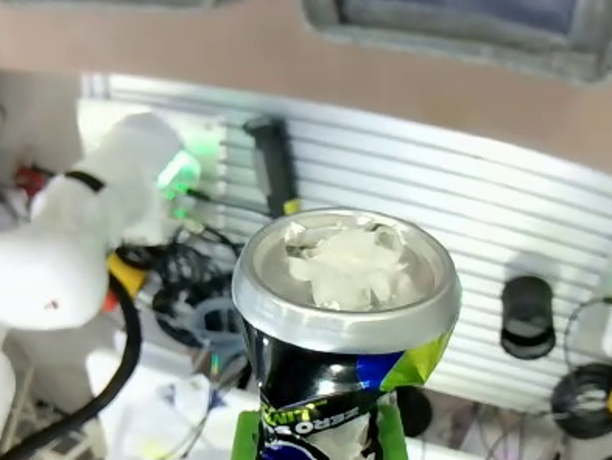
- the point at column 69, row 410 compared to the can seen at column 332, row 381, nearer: The can seen at column 332, row 381
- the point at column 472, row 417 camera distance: 97.2 cm
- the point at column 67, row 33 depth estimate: 63.3 cm
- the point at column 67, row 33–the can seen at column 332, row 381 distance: 65.4 cm
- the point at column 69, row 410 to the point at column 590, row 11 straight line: 301.4 cm
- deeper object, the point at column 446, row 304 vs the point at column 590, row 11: The point at column 590, row 11
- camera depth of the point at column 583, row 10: 46.4 cm
